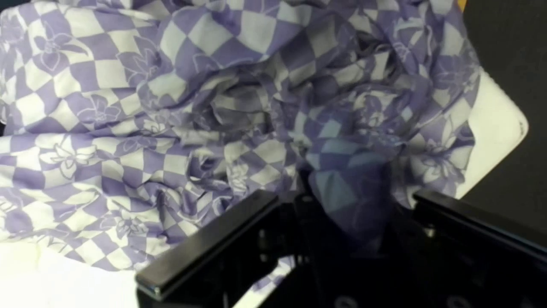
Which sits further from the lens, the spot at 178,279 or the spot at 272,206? the spot at 272,206
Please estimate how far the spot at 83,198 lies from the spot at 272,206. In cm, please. 12.4 cm
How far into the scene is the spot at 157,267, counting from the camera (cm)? 8.7 cm
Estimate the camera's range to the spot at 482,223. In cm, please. 10.6 cm
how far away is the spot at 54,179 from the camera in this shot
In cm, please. 17.8 cm
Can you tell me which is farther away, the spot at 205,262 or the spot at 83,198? the spot at 83,198
